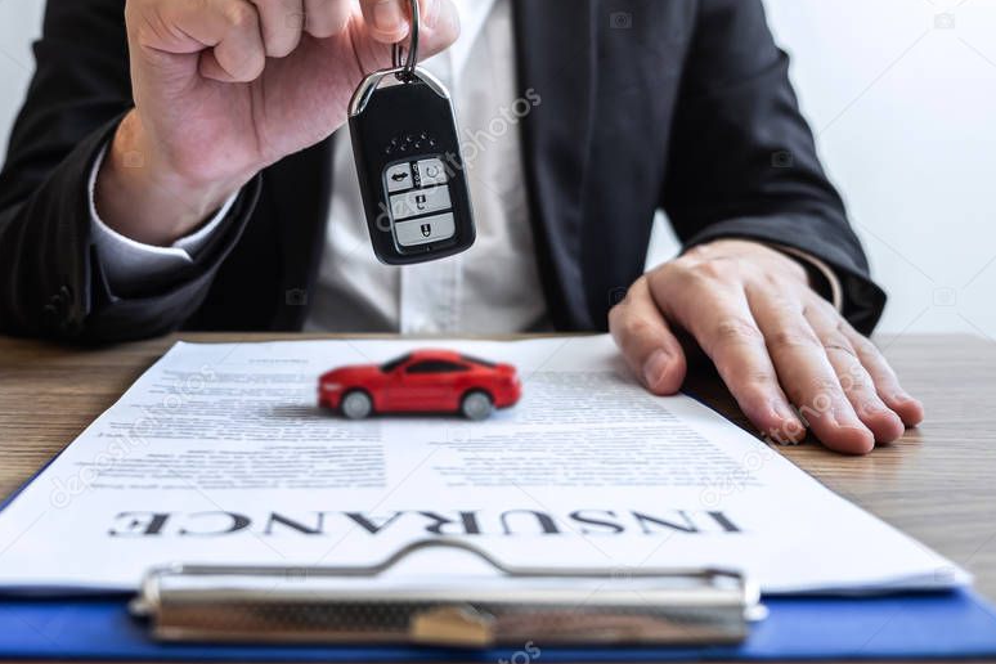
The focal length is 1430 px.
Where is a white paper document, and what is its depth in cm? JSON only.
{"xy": [420, 479], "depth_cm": 34.6}
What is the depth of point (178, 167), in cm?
51.2
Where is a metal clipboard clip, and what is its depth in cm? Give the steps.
Position in the image: (452, 606)
Edge pixels: (130, 606), (763, 611)
Apparent span = √((763 − 130)² + (611 − 606)²) = 633 px
Actual span ≈ 12.1 cm
Depth = focal length × actual span / apparent span = 1430 × 12.1 / 633 = 27.3 cm
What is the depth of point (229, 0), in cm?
42.3
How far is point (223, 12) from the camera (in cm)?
42.3
